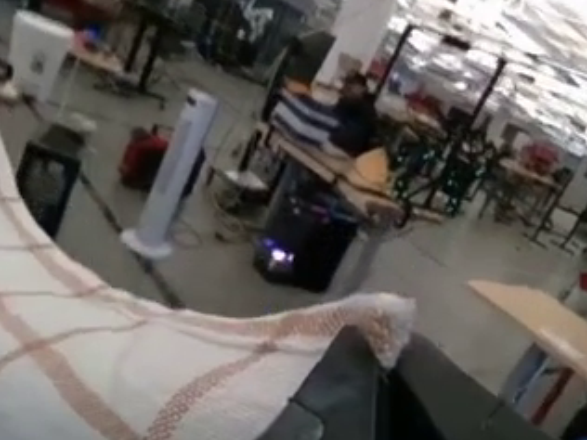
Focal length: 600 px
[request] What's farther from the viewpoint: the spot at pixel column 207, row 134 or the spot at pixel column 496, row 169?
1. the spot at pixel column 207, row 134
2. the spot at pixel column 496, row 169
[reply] 2
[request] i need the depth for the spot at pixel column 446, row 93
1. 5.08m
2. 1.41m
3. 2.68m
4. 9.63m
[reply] 1
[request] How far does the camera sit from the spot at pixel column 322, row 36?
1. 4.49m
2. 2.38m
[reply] 1
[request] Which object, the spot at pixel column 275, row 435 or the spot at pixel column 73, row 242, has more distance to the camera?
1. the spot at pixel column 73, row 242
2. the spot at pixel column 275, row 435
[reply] 1
